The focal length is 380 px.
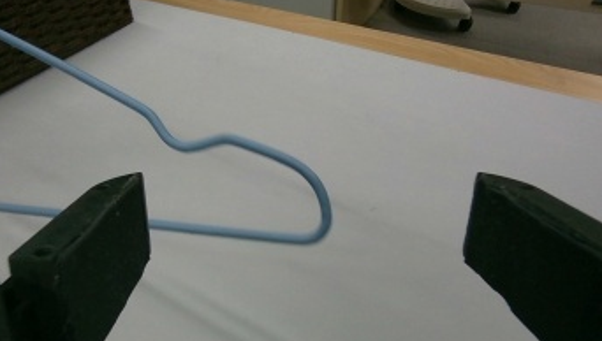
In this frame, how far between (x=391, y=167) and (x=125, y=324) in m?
0.22

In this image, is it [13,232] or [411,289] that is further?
[13,232]

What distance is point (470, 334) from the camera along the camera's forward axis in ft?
0.72

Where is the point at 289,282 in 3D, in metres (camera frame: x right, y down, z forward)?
(-0.008, 0.070, 0.240)

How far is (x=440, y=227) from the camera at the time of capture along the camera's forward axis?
27.2cm

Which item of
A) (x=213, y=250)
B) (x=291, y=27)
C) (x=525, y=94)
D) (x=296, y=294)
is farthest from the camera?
(x=291, y=27)

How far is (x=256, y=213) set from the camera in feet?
0.91

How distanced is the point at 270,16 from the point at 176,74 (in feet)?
0.69

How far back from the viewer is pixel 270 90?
390 mm

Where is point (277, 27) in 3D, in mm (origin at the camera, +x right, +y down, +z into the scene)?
(-34, -201, 531)

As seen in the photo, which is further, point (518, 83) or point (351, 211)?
point (518, 83)

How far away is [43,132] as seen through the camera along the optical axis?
1.119 ft

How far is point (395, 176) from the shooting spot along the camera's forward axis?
306 millimetres

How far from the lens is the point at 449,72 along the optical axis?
0.41 metres

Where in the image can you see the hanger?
(319, 211)

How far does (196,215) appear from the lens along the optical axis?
0.28 meters

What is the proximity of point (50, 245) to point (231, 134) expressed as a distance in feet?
0.87

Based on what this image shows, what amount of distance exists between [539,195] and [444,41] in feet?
5.92
